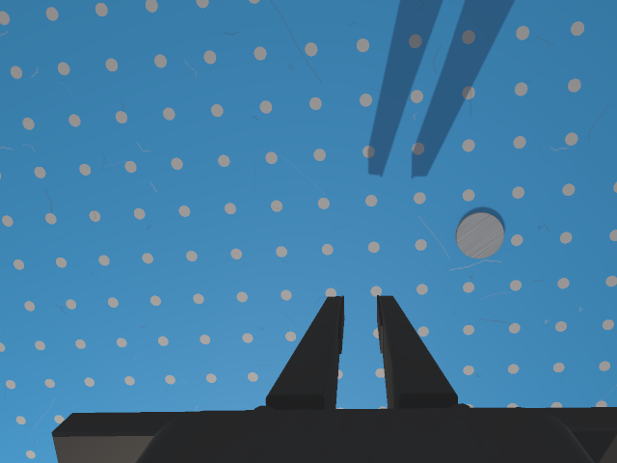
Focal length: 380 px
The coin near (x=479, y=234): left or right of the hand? right
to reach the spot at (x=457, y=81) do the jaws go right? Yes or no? yes
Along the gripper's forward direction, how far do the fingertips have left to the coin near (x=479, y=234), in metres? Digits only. 0.036
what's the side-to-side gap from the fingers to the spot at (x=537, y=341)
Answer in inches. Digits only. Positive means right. 3.4
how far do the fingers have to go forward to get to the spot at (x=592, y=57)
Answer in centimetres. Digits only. 3.6
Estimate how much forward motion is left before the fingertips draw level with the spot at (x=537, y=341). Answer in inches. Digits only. 1.4
